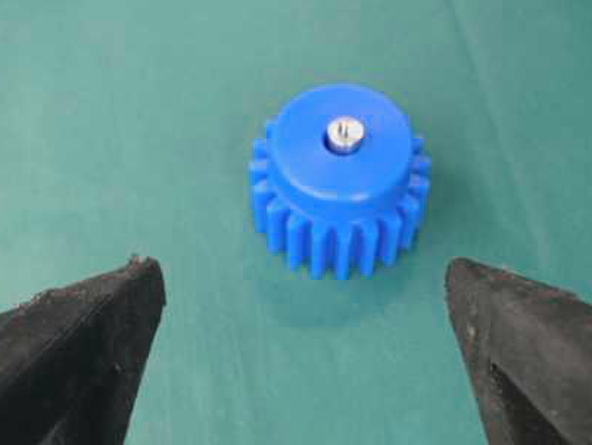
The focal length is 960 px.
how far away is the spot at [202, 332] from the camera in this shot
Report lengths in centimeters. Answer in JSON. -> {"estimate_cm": 33.6}
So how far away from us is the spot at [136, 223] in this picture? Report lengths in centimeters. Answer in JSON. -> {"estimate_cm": 35.8}
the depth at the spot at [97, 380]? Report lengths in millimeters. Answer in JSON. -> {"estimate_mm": 124}
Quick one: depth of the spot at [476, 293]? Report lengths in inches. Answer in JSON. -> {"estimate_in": 5.3}
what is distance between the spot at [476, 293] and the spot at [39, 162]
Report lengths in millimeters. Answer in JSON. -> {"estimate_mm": 269}
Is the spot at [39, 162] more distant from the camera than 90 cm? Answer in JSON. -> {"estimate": false}
